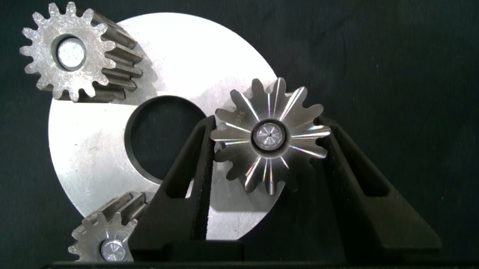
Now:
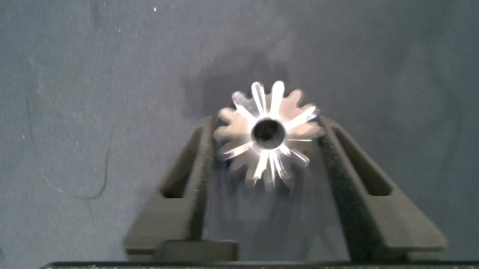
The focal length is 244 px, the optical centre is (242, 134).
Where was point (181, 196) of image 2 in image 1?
on the gripper
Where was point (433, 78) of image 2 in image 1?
out of view
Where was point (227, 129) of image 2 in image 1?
moved
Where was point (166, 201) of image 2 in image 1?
on the gripper
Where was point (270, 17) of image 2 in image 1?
out of view
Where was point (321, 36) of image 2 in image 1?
out of view
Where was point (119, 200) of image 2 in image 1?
out of view
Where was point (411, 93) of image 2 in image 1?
out of view
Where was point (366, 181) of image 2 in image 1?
on the gripper
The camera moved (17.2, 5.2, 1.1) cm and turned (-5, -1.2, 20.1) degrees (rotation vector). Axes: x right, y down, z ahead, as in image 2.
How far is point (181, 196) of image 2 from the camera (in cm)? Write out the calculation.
Same point in image 1: it moves with the camera, so can't triangulate
Depth ≈ 8.2 cm
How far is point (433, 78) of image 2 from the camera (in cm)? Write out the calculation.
Same point in image 1: out of view, so can't triangulate
Depth ≈ 14.3 cm
